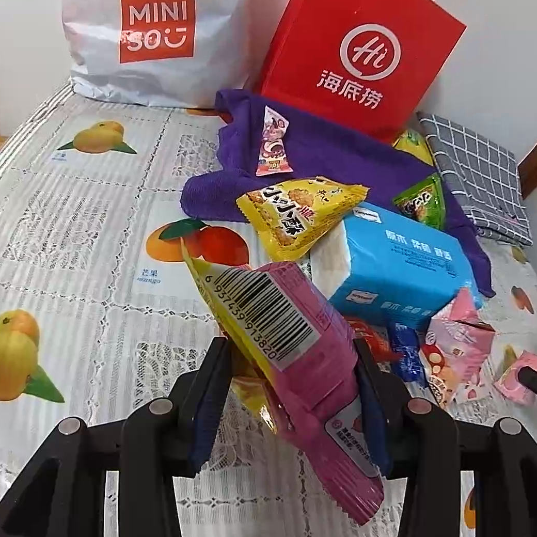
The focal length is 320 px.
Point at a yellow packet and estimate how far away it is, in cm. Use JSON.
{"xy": [300, 217], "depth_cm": 21.8}
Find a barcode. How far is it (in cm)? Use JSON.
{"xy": [289, 341], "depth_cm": 9.4}
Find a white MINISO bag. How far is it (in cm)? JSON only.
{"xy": [155, 10], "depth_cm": 24.2}
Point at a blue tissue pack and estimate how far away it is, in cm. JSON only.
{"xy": [398, 263], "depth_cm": 22.9}
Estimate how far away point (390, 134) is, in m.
0.453
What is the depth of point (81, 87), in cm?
29.8
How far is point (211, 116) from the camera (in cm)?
36.9
